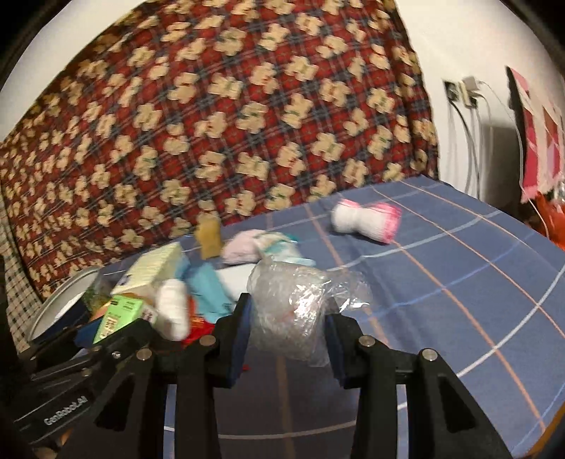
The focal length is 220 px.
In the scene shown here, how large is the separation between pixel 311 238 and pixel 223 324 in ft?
0.936

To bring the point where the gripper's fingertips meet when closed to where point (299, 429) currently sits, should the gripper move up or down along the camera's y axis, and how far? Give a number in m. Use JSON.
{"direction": "down", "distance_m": 0.094}

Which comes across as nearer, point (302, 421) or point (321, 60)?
point (302, 421)

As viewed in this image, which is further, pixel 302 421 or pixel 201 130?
pixel 201 130

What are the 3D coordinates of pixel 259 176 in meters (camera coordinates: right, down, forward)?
(-0.062, -0.162, 0.504)

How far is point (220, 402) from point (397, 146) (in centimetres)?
63.7

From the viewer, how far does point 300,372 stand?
0.515 ft

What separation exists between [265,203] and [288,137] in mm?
173

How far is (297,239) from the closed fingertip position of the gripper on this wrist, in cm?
25.0

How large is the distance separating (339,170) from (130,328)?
0.526m

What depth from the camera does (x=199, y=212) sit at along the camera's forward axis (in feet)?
1.700

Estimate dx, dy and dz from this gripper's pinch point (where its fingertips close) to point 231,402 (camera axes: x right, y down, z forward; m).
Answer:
(-0.045, 0.095, 0.010)

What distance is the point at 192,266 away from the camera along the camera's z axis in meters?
0.379

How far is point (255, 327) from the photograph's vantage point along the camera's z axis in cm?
11.4

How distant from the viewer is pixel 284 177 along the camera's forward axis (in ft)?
1.685

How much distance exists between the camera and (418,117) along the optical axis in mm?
424

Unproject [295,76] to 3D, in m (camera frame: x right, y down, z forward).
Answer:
(0.024, -0.392, 0.400)

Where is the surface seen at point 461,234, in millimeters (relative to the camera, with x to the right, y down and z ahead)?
(268, -14, 249)

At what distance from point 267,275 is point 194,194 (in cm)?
44.8

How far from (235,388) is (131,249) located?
572 millimetres

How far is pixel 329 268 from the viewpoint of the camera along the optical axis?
27.7 centimetres

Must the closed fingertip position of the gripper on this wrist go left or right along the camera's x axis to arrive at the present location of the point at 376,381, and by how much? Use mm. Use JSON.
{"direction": "right", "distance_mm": 28}

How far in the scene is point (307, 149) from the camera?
485mm

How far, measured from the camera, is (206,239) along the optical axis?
0.369m

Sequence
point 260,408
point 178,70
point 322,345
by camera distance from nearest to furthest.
1. point 322,345
2. point 260,408
3. point 178,70

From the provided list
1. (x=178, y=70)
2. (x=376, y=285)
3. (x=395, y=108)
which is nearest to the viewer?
(x=376, y=285)

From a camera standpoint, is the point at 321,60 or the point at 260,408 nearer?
the point at 260,408
